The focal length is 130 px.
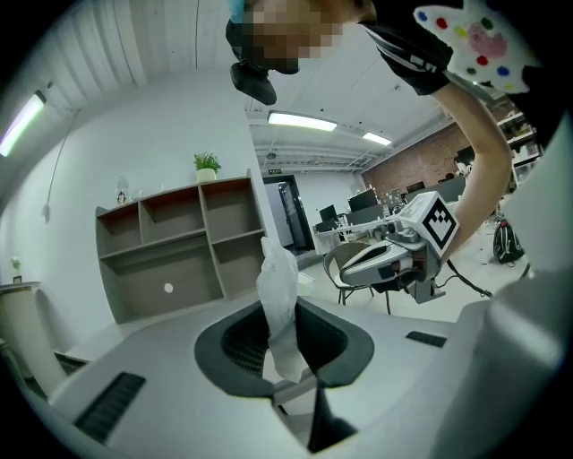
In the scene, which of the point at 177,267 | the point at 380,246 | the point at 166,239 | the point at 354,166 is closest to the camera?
the point at 380,246

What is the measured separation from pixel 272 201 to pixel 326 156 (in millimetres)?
2140

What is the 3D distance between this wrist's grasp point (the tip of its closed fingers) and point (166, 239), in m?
0.630

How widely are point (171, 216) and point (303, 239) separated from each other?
145.92 inches

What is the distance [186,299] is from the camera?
1.842ft

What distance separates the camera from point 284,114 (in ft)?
4.792

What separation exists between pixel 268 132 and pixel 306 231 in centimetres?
269.4

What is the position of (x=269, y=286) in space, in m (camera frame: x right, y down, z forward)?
(-0.011, 0.042, 0.094)

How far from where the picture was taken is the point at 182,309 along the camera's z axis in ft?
1.683

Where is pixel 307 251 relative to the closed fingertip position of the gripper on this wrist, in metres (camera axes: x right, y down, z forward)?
(0.686, 0.637, 3.917)

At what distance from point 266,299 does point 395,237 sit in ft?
0.745

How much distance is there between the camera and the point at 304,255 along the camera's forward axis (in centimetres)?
377.6

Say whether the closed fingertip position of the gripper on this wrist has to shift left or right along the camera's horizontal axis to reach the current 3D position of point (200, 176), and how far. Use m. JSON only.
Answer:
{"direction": "left", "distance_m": 0.412}

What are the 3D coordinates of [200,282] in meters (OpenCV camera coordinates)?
(-0.429, 0.278, 0.605)

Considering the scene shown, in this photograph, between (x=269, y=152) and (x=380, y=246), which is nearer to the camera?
(x=380, y=246)

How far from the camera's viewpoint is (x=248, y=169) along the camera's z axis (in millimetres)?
658

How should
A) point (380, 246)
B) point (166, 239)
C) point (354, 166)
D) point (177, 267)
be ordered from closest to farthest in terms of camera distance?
point (380, 246) < point (166, 239) < point (177, 267) < point (354, 166)

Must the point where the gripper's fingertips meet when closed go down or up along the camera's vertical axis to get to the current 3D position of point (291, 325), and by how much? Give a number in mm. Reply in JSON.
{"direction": "down", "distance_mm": 21}

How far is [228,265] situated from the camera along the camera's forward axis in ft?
2.186

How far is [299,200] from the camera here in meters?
3.840

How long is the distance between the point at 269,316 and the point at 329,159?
14.730 feet

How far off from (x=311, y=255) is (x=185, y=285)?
3.522 meters

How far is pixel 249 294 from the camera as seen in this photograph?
1.948 feet

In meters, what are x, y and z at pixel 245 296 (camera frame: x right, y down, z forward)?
(-0.180, 0.314, 0.579)

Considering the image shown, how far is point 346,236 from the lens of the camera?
109.51 inches

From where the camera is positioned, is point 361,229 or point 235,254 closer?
point 235,254
